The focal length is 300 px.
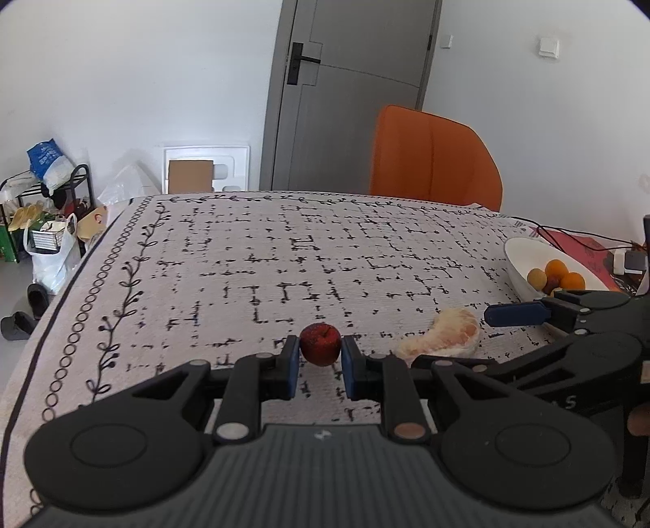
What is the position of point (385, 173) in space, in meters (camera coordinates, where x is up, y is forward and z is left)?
(0.217, 0.639, -0.139)

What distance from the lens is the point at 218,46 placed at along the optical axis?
3.653 feet

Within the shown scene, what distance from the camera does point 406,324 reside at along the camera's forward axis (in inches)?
8.98

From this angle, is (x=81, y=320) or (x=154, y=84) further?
(x=154, y=84)

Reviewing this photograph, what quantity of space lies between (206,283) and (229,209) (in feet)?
0.50

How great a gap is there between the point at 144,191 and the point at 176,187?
20.0 cm

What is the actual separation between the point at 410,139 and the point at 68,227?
1450 millimetres

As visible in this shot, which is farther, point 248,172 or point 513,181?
point 248,172

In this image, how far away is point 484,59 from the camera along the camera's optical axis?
3.295ft

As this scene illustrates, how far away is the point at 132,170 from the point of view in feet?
3.98

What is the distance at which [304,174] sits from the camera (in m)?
1.62

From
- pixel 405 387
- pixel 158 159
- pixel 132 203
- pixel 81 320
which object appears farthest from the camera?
pixel 158 159

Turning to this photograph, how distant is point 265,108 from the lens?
4.501 ft

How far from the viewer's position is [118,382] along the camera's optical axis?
14.2 cm

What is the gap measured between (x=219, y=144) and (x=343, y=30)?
35.52 inches

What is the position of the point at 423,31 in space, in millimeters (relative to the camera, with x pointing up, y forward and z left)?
(1372, 1258, -577)

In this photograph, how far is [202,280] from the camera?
236 millimetres

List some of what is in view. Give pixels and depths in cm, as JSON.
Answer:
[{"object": "patterned tablecloth", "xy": [284, 252], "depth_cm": 29.2}, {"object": "rack", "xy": [84, 176], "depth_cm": 118.2}, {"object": "white plate", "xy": [518, 254], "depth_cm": 32.6}, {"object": "orange chair", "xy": [435, 159], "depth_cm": 76.6}, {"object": "small dark red fruit", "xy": [320, 343], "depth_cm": 13.9}]
